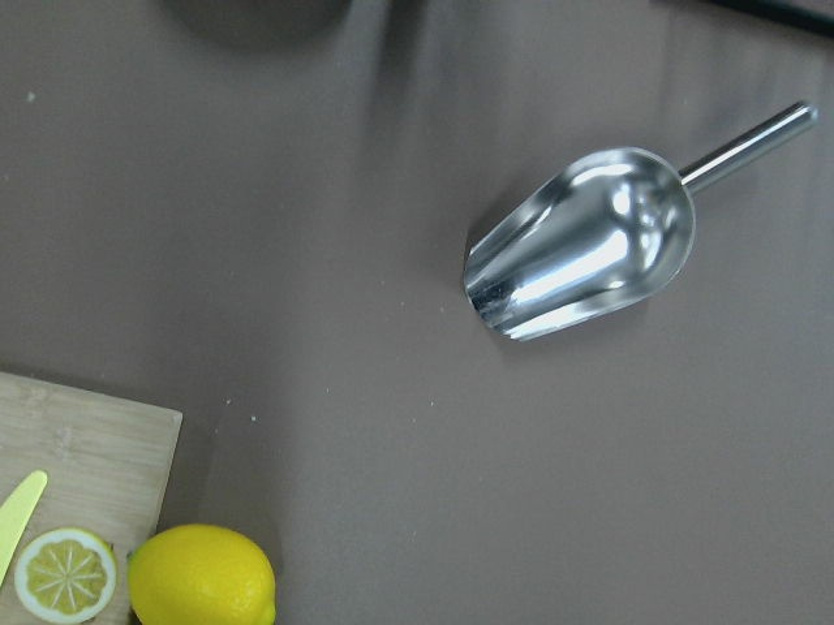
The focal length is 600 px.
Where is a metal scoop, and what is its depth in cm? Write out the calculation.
Location: (603, 235)
Edges: (601, 151), (684, 262)
Apparent size = √((684 - 601)² + (262 - 151)²) = 139 px
Actual size ≈ 8.9 cm
Depth = focal length × actual size / apparent size = 600 × 8.9 / 139 = 38.4 cm
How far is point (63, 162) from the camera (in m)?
0.386
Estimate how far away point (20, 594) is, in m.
0.359
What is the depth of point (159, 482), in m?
0.376
